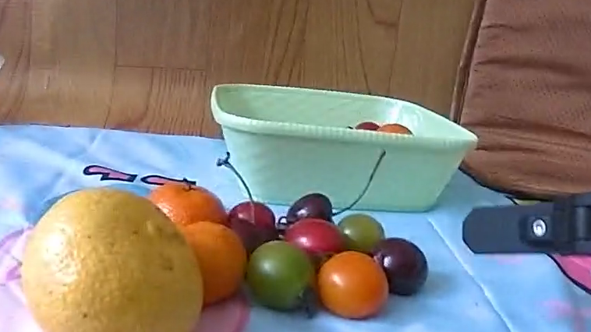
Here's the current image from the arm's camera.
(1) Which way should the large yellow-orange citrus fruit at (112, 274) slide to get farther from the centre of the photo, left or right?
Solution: left
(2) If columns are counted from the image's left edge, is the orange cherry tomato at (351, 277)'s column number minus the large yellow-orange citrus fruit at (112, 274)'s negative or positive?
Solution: positive
